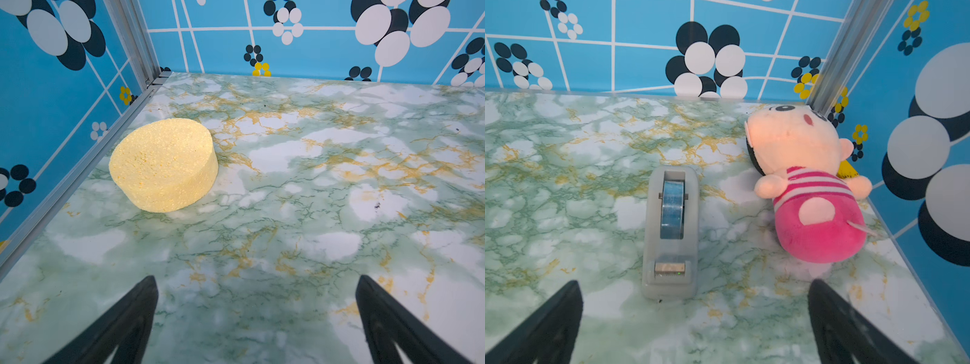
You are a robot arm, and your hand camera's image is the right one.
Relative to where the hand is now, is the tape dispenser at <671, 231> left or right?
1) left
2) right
1)
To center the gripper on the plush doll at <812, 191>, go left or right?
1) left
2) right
2)
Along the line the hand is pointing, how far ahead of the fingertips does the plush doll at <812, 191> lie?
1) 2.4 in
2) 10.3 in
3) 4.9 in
3)
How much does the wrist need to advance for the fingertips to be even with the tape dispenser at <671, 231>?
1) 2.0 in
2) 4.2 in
2)
